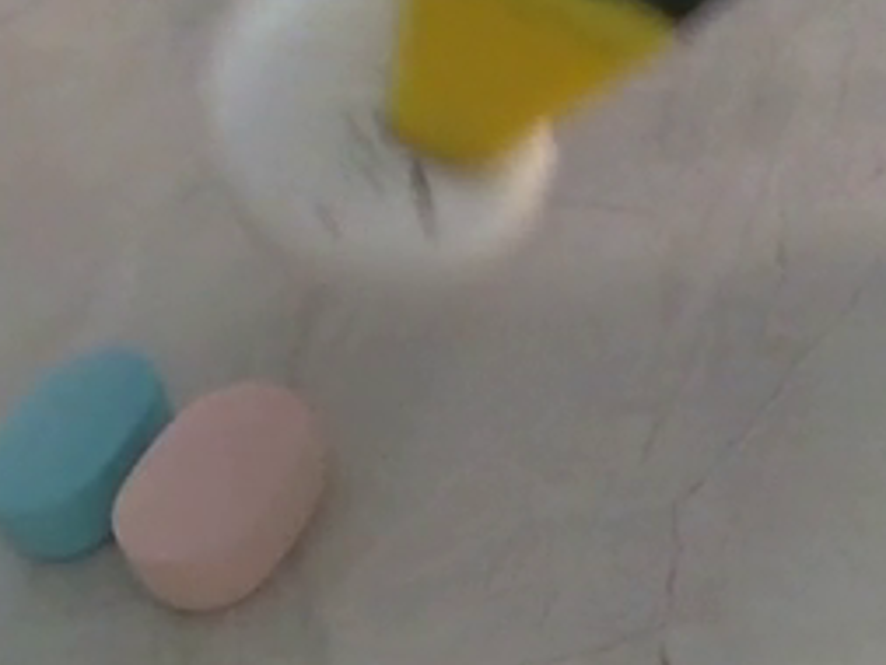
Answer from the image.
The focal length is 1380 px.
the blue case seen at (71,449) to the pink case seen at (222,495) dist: 0.049 metres
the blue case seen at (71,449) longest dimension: 0.060 metres
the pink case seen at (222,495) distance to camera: 0.330 metres
